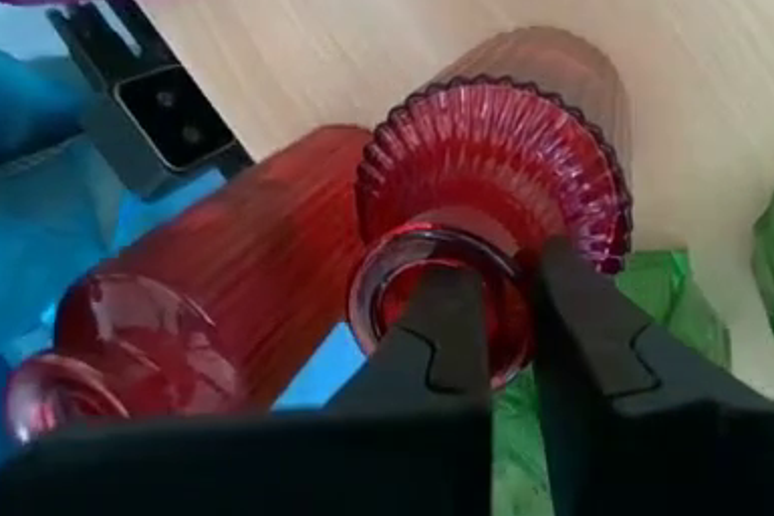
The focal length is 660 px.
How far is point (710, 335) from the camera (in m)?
0.20
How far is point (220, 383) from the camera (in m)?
0.14
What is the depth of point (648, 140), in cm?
20.7
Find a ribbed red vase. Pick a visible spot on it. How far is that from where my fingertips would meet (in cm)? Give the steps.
Where the fingertips would meet: at (500, 278), depth ≈ 10.9 cm
Ribbed red vase: at (492, 168), depth ≈ 11.7 cm
Ahead = object depth - fingertip depth = 11.7 - 10.9 = 0.8 cm
Right of the fingertips ≈ -0.1 cm
Down from the fingertips ≈ -1.8 cm
Distance = √(ahead² + right² + down²) = √(0.8² + (-0.1)² + (-1.8)²) = 2.0 cm
